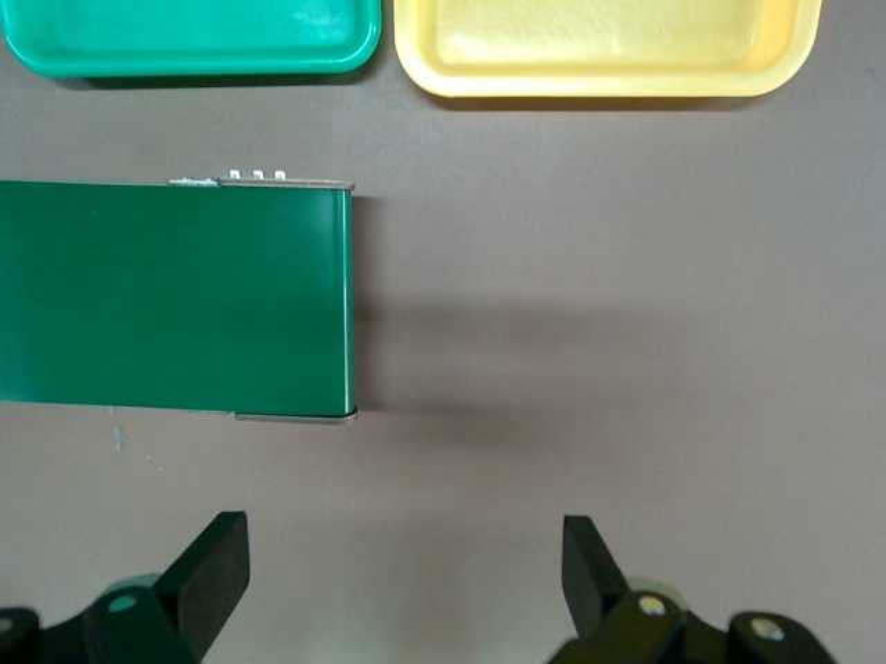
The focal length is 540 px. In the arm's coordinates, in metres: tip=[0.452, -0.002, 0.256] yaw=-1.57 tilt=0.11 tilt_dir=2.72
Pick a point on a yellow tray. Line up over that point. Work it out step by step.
Yellow tray: at (460, 47)
Where the gripper would land: (444, 338)
Error right in the picture ~ 0.015 m
Error up in the picture ~ 0.207 m
Picture right, in the arm's axes = (cos(yaw), sin(yaw)) = (cos(-1.57), sin(-1.57)) = (0.001, -1.000)
Picture up, in the arm's axes = (-sin(yaw), cos(yaw)) = (1.000, 0.001)
Move = error right * picture right + error up * picture up = 0.015 * (0.001, -1.000) + 0.207 * (1.000, 0.001) = (0.207, -0.015) m
Target = tip + move = (0.452, -0.002) + (0.207, -0.015) = (0.659, -0.017) m
Length of the move = sqrt(0.207**2 + (-0.015)**2) = 0.208 m
Already lined up (within 0.02 m)? 0.208 >= 0.02, so no
